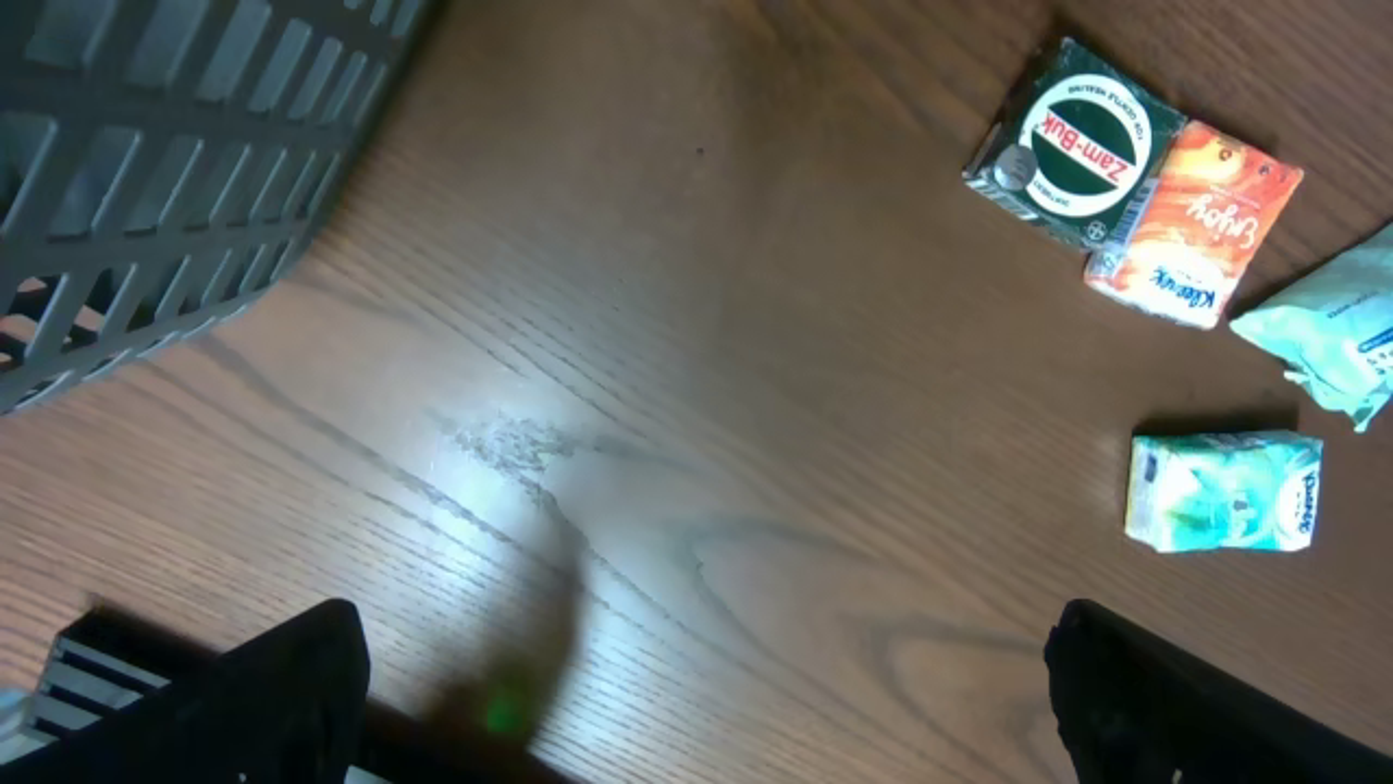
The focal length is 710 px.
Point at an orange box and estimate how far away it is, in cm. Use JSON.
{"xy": [1196, 218], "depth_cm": 29.0}
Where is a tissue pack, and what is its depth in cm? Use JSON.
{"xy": [1224, 484], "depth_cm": 31.8}
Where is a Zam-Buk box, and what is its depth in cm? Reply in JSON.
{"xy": [1082, 157], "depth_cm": 28.9}
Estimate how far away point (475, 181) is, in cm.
30.6
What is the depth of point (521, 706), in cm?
36.5
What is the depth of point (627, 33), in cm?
29.5
